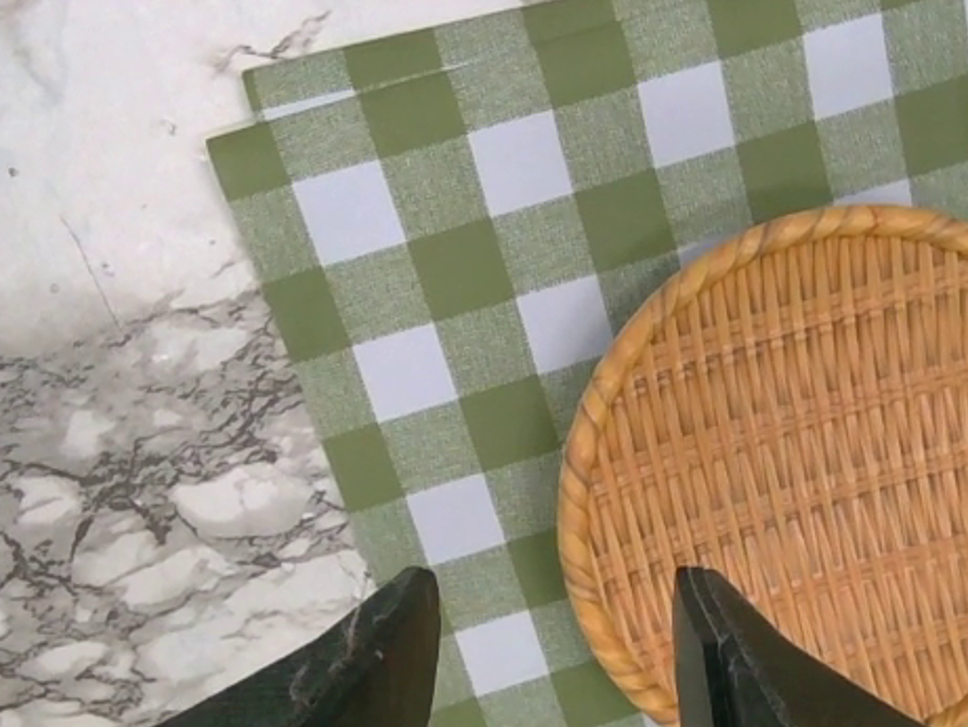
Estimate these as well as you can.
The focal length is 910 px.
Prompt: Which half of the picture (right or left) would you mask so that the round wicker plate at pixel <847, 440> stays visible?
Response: left

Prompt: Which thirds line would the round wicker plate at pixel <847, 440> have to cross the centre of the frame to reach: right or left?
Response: left

